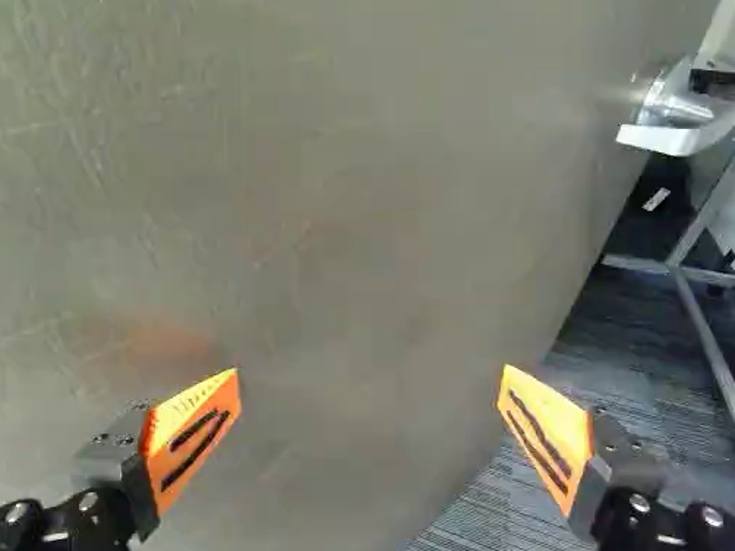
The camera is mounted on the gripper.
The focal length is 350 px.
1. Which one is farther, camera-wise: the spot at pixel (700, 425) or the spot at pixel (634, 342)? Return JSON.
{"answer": "spot at pixel (634, 342)"}
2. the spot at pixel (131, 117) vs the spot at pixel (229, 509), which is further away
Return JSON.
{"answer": "spot at pixel (229, 509)"}
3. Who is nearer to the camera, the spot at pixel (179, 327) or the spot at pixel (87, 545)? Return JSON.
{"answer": "spot at pixel (87, 545)"}
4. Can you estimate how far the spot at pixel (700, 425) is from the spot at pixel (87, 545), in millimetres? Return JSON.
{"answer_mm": 1596}
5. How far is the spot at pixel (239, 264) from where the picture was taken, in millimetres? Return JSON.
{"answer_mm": 152}
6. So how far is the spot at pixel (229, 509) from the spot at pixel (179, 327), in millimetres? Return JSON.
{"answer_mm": 178}
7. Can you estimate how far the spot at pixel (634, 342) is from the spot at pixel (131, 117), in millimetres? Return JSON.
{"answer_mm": 1705}
